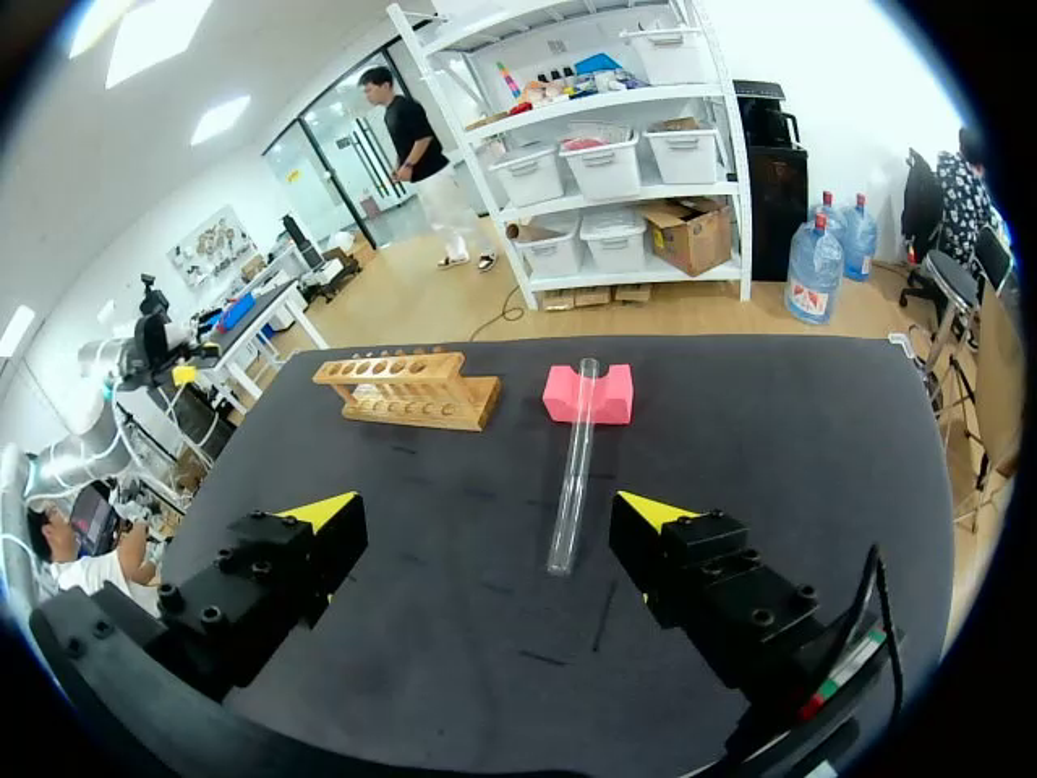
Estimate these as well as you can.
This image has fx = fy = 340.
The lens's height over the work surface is 0.275 metres.
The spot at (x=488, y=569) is 0.000 metres above the work surface.
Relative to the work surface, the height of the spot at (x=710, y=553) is 0.193 metres.
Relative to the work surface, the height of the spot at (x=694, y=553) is 0.195 metres.
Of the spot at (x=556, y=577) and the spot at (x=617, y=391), the spot at (x=617, y=391) is higher.
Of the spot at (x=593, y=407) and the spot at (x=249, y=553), the spot at (x=593, y=407) is lower.
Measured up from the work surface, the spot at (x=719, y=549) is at 0.192 metres.
